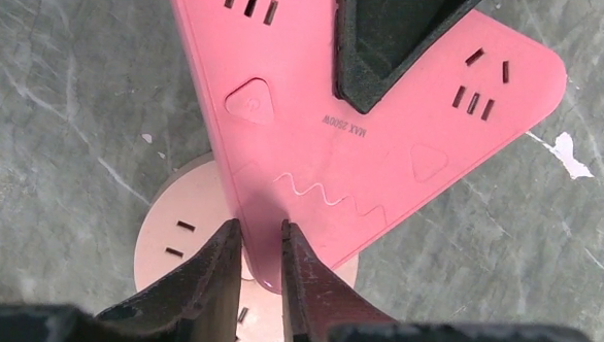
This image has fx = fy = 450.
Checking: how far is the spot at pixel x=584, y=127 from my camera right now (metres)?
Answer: about 0.250 m
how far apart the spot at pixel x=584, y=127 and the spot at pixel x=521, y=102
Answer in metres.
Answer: about 0.115 m
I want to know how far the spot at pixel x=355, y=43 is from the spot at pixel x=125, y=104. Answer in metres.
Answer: about 0.118 m
